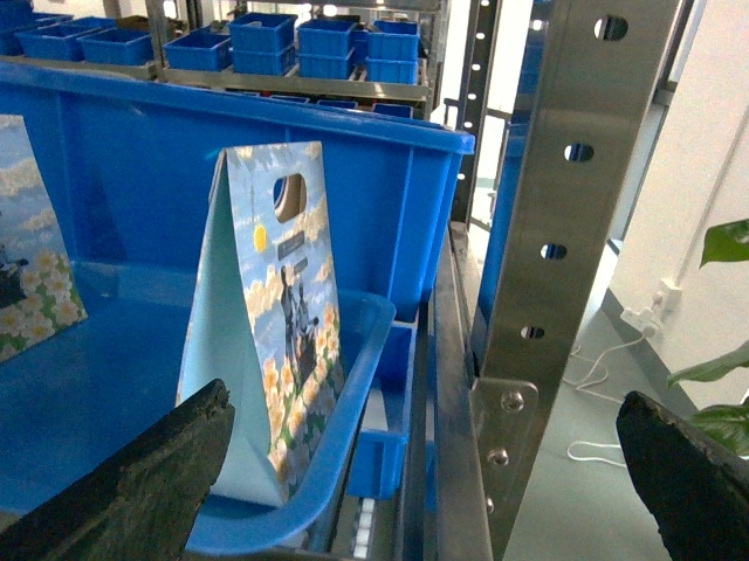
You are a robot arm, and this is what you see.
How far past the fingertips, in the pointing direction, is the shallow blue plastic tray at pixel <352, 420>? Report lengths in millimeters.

about 90 millimeters

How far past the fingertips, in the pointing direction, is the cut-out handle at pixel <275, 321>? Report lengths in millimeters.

about 95 millimeters

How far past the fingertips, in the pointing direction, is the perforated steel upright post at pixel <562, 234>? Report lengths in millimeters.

about 135 millimeters

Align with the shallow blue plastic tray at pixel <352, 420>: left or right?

left

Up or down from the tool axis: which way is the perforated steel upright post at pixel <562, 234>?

down

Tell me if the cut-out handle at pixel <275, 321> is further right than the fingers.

no

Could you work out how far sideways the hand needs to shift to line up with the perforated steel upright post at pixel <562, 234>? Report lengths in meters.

0.076 meters right

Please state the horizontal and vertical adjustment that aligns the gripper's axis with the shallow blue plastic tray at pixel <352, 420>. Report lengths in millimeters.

25 millimeters left / 101 millimeters down

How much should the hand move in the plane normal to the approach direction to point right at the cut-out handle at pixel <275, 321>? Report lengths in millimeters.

58 millimeters left / 46 millimeters down

